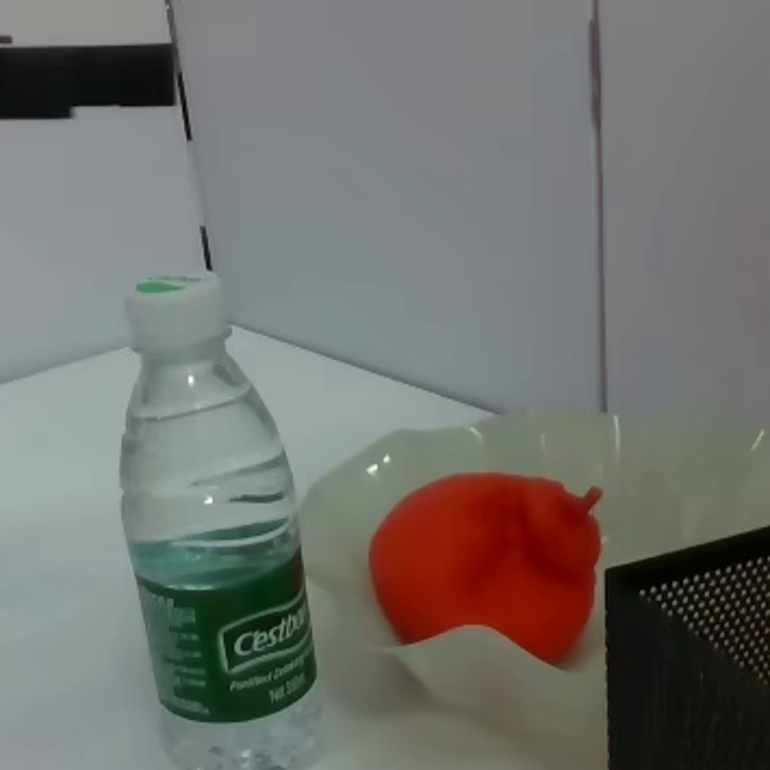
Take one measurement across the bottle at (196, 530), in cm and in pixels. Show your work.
Actual span ≈ 5.8 cm
Endpoints: (128, 539), (298, 518)
Span in pixels = √((298 - 128)² + (539 - 518)²) = 171 px
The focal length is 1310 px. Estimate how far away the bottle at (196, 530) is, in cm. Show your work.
Distance from the camera = focal length · actual span / span in pixels = 1310 · 5.8 / 171 = 44.4 cm
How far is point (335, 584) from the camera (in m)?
0.515
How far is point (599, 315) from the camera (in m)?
0.669
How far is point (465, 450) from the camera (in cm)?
59.9
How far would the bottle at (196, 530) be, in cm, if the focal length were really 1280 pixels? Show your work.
Distance from the camera = focal length · actual span / span in pixels = 1280 · 5.8 / 171 = 43.4 cm
